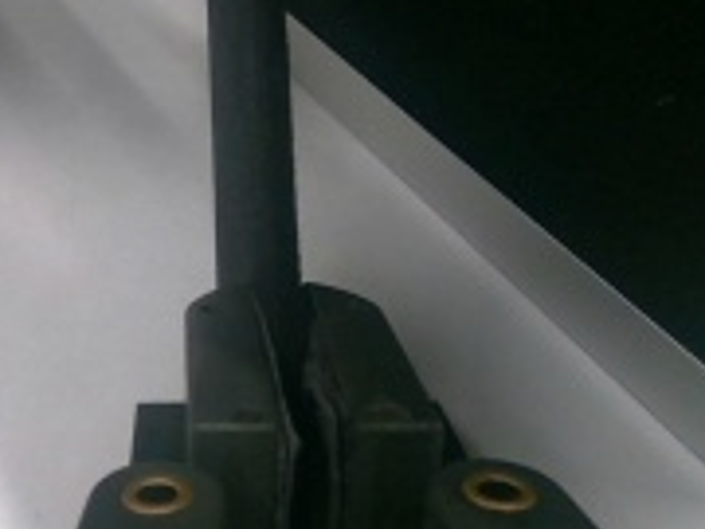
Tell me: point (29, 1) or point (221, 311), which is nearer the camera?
point (221, 311)
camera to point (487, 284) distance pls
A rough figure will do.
18 centimetres
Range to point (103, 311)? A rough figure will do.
17 centimetres
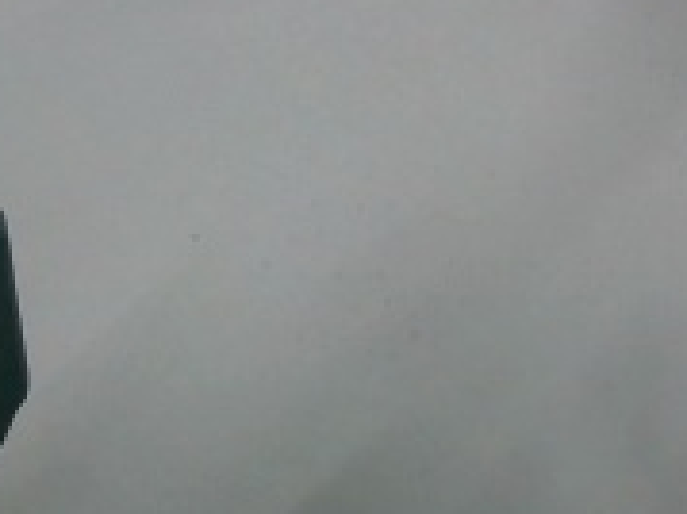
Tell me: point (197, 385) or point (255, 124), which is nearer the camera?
point (197, 385)
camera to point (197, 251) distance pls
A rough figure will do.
16 centimetres
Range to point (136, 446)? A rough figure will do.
14 centimetres
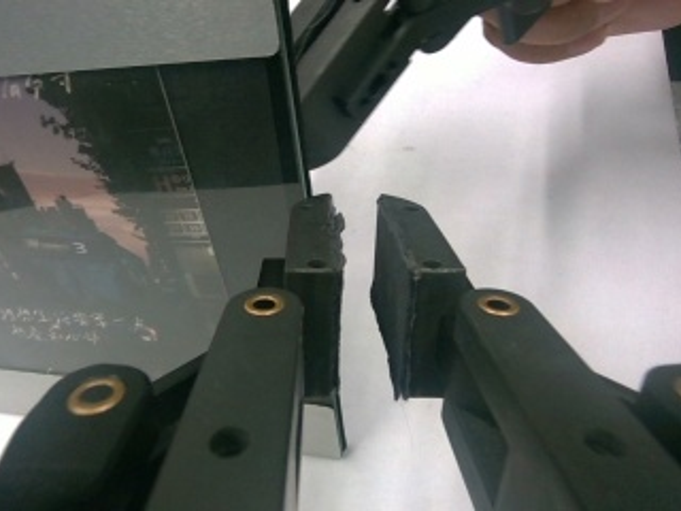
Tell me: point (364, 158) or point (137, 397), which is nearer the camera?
point (137, 397)
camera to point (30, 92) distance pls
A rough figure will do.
10 centimetres
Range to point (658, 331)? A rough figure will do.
17 centimetres
